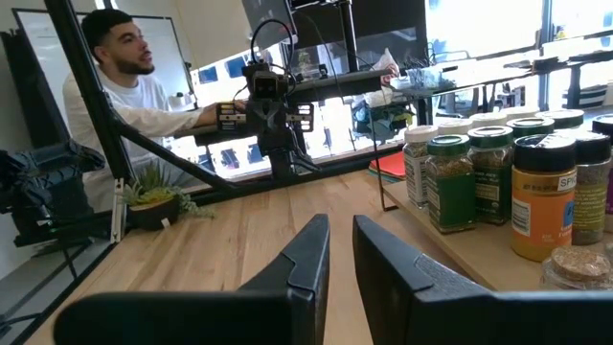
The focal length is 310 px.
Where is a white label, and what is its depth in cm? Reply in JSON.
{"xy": [520, 218], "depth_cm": 29.9}
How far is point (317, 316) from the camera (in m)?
0.07
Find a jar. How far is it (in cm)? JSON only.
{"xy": [450, 172], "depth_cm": 36.1}
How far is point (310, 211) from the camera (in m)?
0.61
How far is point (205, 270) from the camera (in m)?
0.47
